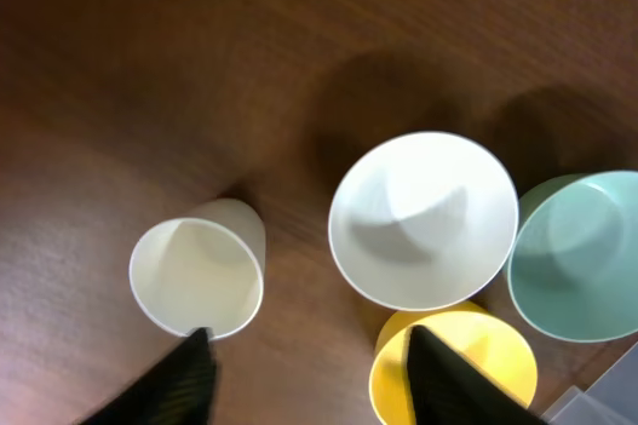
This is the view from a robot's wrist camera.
How far are the gripper fingertips from the teal bowl @ (602, 265)?
Answer:
Looks like 31 centimeters.
What's the remaining forward stroke to the yellow bowl @ (481, 338)?
Answer:
Roughly 17 centimeters.
The yellow bowl @ (481, 338) left of the gripper? Answer yes or no.
Answer:
no
